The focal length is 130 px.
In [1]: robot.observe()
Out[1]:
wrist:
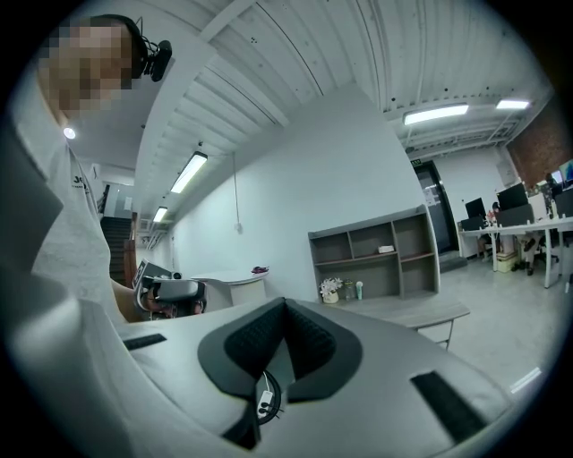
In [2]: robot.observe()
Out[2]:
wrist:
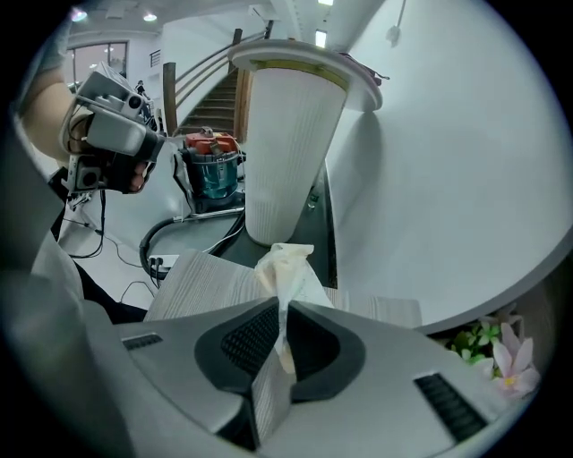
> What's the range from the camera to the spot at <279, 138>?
Close to 326 millimeters.
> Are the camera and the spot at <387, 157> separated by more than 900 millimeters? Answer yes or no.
No.
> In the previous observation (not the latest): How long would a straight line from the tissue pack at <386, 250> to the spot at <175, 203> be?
Close to 3986 millimeters.
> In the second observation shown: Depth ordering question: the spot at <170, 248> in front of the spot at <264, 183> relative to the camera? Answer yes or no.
No.
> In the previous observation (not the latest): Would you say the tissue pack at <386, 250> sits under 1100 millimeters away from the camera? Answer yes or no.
Yes.
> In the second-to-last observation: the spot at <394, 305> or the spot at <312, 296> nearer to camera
It looks like the spot at <394, 305> is nearer.
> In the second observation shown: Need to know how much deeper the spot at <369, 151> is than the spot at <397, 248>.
The spot at <369, 151> is farther by 254 millimeters.
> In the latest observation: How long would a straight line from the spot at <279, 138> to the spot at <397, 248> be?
Around 434 millimeters, point to point.
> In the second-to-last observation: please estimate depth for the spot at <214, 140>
1537 millimeters, roughly.
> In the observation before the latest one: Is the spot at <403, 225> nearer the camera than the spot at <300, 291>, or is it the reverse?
The spot at <403, 225> is closest.
